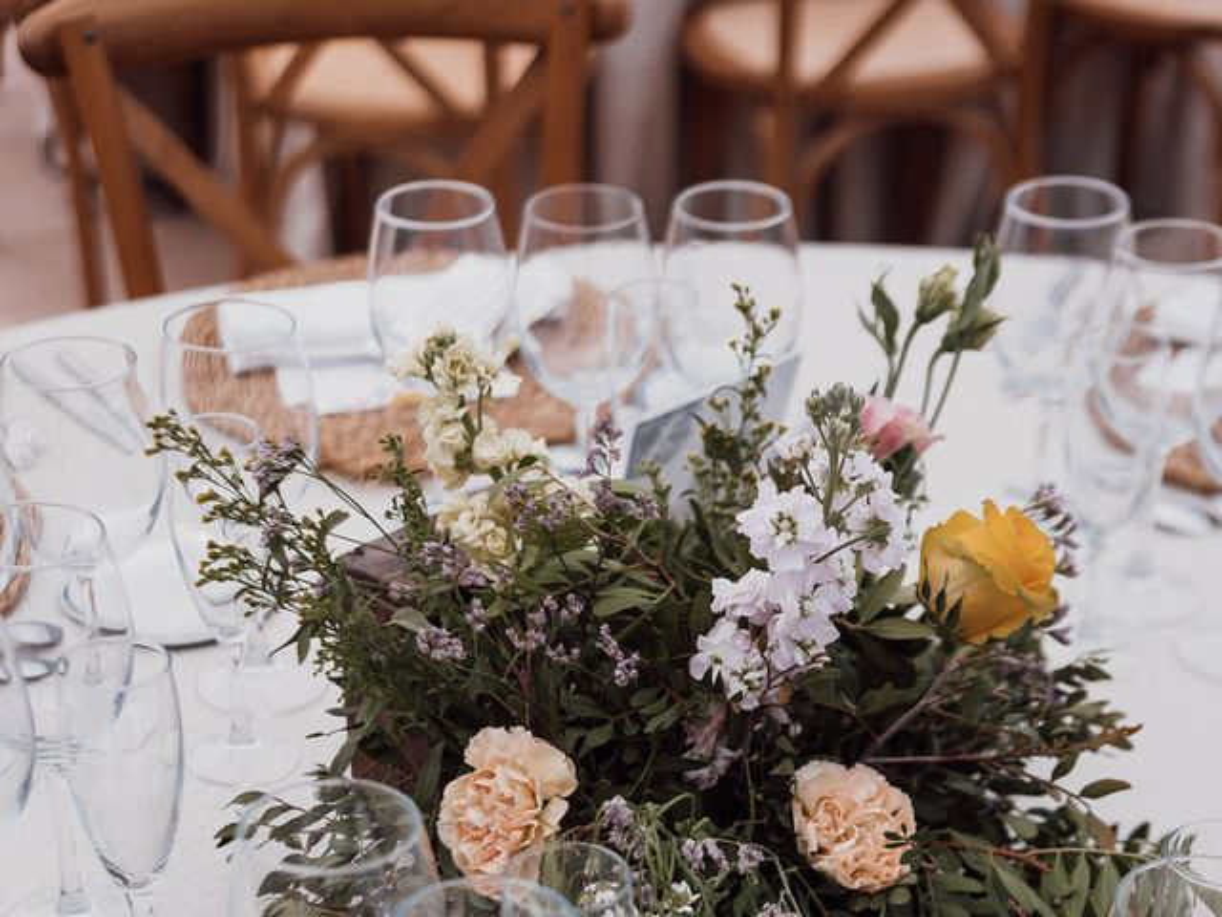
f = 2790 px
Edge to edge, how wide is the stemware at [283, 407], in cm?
roughly 8.8 cm
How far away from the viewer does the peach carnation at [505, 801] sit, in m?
roughly 1.282 m
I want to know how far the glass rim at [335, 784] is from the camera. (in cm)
roughly 117.8 cm
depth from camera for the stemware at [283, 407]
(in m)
roughly 1.564 m
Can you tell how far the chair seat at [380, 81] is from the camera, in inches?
roughly 130.2 in
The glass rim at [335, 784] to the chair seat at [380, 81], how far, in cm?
roughly 221.4 cm
